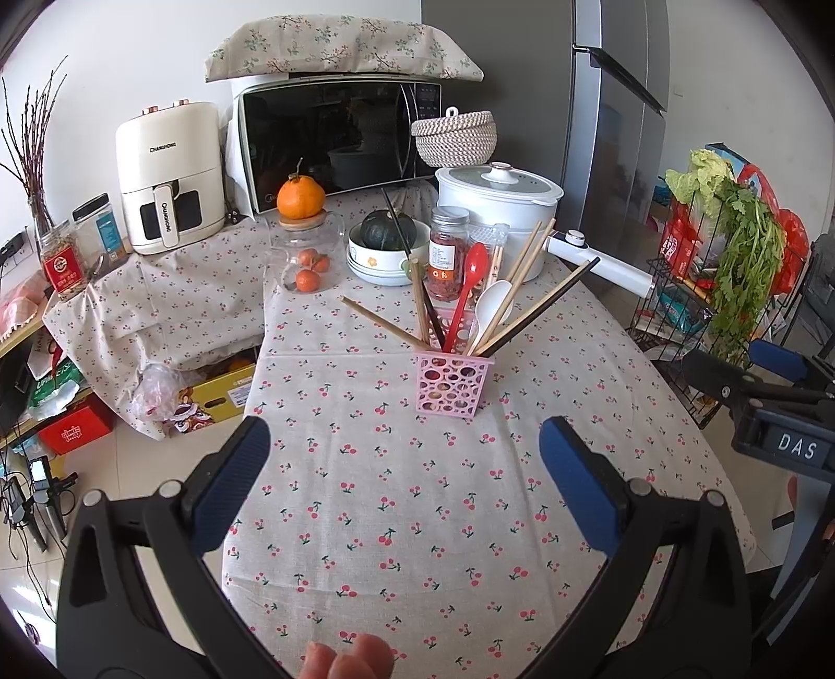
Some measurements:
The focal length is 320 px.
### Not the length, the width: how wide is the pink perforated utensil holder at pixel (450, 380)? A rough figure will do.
Approximately 3 inches

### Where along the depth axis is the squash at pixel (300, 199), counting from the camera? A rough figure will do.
Approximately 18 inches

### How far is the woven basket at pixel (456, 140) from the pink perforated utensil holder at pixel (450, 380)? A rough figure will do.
Approximately 17 inches

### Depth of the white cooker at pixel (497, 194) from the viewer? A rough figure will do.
Approximately 17 inches

